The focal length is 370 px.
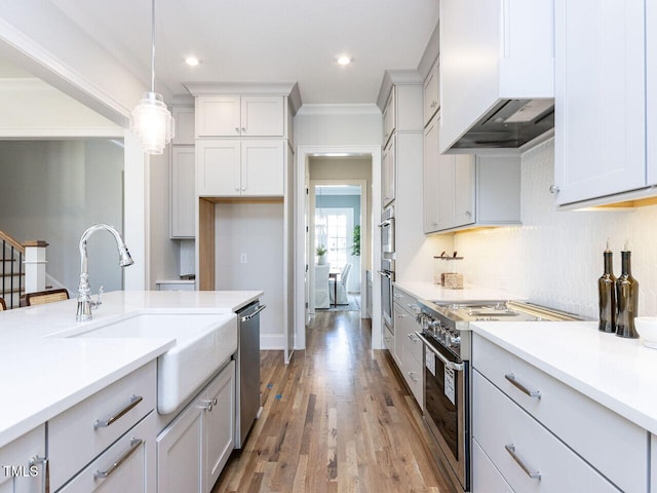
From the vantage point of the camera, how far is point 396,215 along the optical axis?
3.57 metres

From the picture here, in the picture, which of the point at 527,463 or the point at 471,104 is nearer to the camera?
the point at 527,463

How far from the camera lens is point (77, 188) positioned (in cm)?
557

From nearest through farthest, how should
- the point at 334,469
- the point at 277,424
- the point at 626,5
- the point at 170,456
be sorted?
the point at 626,5 < the point at 170,456 < the point at 334,469 < the point at 277,424

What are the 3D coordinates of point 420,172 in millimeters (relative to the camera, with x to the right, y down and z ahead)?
(884, -716, 3562)

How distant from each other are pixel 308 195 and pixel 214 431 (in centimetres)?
412

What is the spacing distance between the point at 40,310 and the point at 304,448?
155cm

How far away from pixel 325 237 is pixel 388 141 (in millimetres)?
6055

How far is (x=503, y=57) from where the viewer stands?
4.50ft

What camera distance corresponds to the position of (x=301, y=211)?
13.9 ft

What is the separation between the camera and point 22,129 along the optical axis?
3.61m

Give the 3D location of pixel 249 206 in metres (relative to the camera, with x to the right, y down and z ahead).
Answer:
(-0.92, -0.46, 4.33)

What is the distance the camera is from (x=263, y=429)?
7.82ft

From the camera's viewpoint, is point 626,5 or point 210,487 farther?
point 210,487

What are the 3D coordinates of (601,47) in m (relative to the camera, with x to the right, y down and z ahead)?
(0.81, -0.59, 1.10)

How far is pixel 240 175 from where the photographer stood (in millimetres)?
3791

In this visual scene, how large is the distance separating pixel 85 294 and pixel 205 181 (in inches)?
96.5

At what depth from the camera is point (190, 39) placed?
2965 mm

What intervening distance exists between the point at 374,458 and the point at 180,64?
350 centimetres

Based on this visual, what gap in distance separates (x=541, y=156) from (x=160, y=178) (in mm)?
3487

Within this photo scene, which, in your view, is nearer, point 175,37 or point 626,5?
point 626,5

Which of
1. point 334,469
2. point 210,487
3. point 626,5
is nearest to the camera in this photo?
point 626,5

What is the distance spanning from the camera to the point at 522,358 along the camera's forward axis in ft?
3.76
